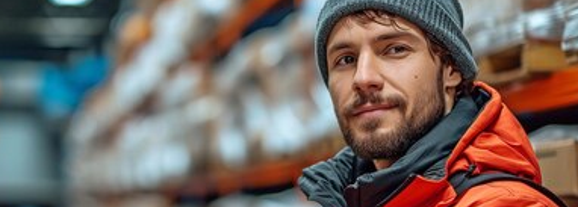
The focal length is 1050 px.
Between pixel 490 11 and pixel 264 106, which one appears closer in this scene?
pixel 490 11

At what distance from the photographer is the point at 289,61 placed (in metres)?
4.88

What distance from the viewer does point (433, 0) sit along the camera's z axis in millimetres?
2173

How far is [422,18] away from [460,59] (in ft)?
0.46

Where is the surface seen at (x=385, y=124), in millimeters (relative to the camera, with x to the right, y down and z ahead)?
(199, 44, 2184)

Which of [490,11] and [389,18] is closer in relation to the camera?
[389,18]

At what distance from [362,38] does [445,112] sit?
248 millimetres

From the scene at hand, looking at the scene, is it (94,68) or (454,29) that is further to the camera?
(94,68)

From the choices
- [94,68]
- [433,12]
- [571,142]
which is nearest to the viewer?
[433,12]

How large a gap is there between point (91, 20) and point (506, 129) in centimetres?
1452

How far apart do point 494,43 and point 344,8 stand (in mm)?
899

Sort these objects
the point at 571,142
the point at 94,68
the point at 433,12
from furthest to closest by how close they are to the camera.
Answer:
1. the point at 94,68
2. the point at 571,142
3. the point at 433,12

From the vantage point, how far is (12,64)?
60.6 ft

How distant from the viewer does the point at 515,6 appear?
2847 millimetres

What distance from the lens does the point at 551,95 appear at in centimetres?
284

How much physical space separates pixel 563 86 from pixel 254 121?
2.93 meters

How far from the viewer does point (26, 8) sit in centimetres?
1521

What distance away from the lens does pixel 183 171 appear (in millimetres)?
7185

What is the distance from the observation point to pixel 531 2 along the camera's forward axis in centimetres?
279

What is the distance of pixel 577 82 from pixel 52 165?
1643 centimetres

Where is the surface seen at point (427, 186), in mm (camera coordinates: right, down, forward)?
(256, 154, 1945)

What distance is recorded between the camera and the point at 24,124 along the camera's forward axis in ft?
59.3

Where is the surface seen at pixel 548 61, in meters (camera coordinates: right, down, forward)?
(0.69, -0.11, 2.81)
